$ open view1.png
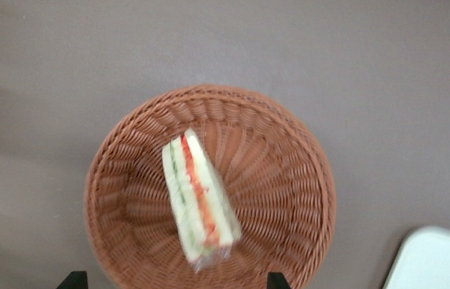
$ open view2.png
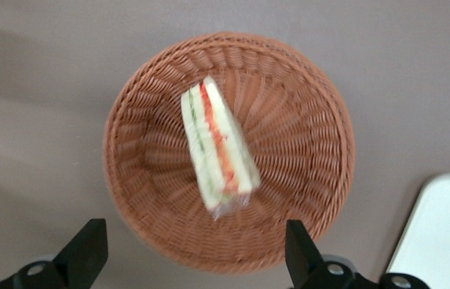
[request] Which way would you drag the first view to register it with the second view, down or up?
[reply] up
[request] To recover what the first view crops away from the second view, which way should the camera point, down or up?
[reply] down
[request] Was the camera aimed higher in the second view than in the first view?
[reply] no
